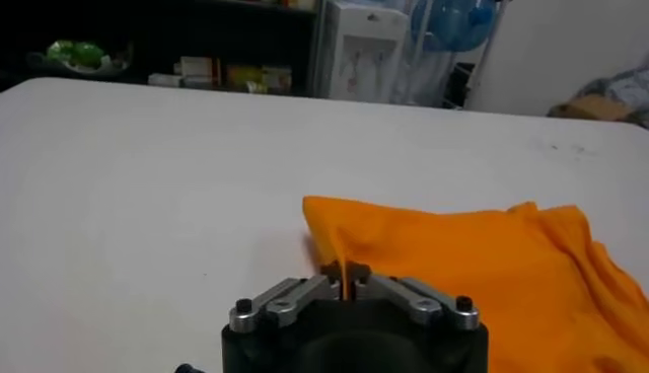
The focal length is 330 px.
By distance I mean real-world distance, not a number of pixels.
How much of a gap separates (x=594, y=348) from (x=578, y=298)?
37 millimetres

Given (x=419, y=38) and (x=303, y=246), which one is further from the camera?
(x=419, y=38)

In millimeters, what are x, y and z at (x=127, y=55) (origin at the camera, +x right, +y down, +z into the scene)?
(-928, -621, 1527)

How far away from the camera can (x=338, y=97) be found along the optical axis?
152.3 centimetres

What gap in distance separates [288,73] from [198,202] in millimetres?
1455

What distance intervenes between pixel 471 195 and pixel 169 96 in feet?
1.568

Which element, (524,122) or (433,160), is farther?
(524,122)

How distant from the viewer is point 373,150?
1.547 ft

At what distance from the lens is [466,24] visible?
134.5 cm

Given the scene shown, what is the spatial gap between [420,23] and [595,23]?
117.3cm

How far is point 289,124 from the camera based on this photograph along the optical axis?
508 millimetres

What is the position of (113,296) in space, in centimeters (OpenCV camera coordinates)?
(-14.9, 7.4, 22.9)

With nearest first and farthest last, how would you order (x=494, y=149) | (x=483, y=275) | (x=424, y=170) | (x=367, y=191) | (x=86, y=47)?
(x=483, y=275)
(x=367, y=191)
(x=424, y=170)
(x=494, y=149)
(x=86, y=47)

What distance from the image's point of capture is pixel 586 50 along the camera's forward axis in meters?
1.965

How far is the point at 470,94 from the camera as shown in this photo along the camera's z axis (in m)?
1.679

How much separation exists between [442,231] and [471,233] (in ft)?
0.089

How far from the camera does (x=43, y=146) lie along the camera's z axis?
371mm

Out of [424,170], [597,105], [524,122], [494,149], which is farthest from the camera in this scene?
[597,105]

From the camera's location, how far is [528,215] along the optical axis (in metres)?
0.325

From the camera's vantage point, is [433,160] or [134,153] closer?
[134,153]

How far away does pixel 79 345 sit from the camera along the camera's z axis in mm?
200

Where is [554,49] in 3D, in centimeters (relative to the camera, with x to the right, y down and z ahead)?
(132.8, -82.1, 193.0)

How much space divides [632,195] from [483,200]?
0.246m
